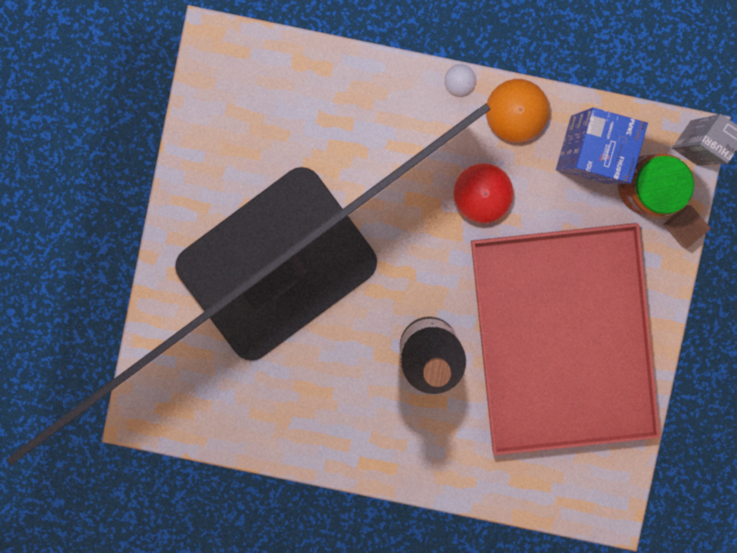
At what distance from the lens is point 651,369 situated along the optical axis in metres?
2.018

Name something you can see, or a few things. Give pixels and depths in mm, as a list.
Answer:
- monitor [255, 249]: 2035 mm
- box [708, 140]: 1851 mm

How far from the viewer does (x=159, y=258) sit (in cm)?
204.6

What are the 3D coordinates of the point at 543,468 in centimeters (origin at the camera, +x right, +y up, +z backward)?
(22.5, -24.7, -205.7)

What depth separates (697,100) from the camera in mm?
2877

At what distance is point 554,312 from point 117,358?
111.8 centimetres

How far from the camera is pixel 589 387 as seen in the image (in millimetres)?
2048

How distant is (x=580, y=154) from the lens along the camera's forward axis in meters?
1.820

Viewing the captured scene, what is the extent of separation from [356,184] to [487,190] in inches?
6.94

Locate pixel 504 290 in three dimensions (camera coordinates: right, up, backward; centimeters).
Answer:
(17.3, -1.8, -204.2)

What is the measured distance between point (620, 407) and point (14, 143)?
4.406 ft

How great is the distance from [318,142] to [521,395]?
16.36 inches

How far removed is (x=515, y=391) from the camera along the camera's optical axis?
204.9 centimetres

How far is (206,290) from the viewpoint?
2.038 meters

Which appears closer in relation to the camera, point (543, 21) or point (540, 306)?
point (540, 306)

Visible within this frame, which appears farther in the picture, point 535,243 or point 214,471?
point 214,471

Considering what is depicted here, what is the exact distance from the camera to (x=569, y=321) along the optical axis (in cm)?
204.3
